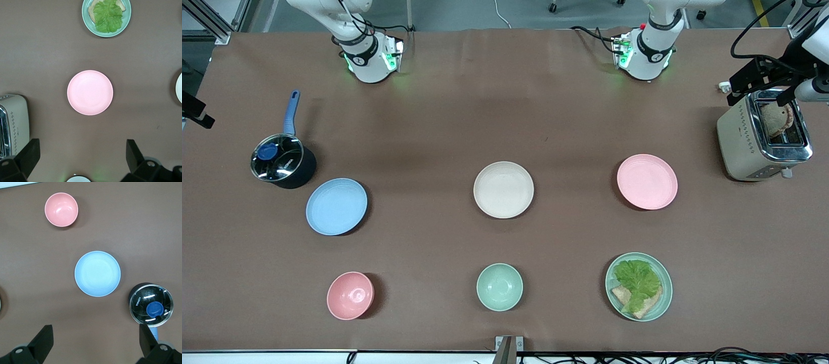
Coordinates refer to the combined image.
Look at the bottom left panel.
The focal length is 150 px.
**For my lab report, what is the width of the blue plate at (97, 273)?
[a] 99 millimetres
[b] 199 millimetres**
b

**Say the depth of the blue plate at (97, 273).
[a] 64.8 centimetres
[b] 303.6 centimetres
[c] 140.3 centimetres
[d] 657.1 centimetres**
a

